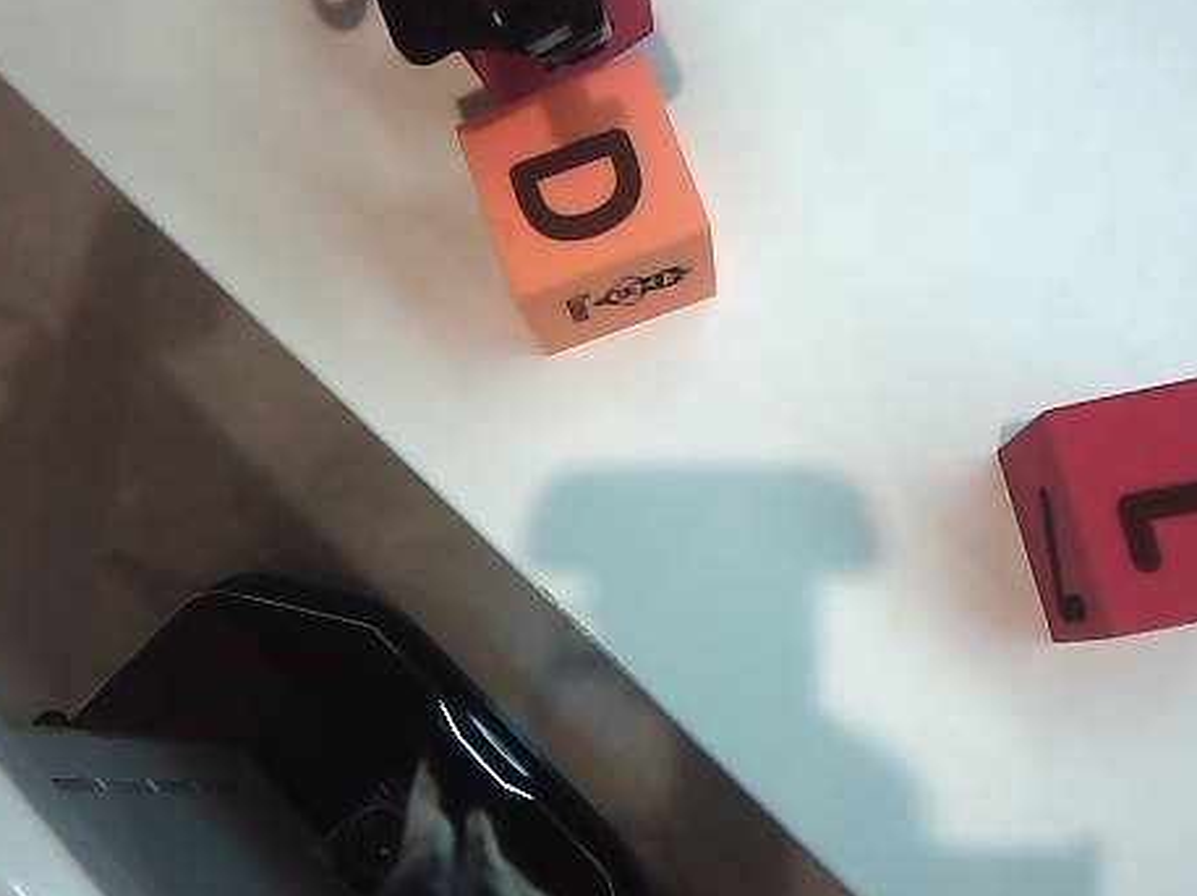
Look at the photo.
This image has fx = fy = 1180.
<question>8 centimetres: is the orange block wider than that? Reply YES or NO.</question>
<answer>NO.</answer>
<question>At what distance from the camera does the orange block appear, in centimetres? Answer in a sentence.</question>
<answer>The orange block lies at roughly 29 centimetres from the camera.</answer>
